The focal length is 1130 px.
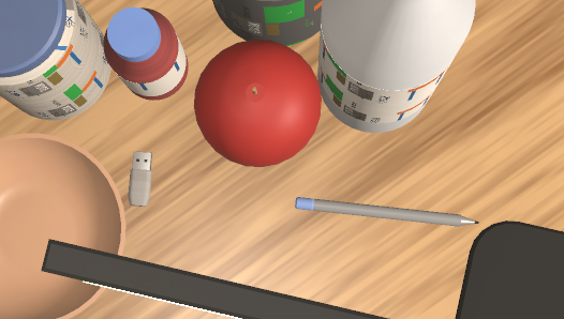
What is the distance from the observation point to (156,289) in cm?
26.9

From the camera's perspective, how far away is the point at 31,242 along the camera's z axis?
740 millimetres

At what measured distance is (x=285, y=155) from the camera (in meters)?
0.702

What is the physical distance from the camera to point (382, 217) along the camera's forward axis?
2.417 feet

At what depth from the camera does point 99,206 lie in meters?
0.736

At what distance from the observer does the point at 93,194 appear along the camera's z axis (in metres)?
0.737

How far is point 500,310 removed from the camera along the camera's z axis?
2.371ft
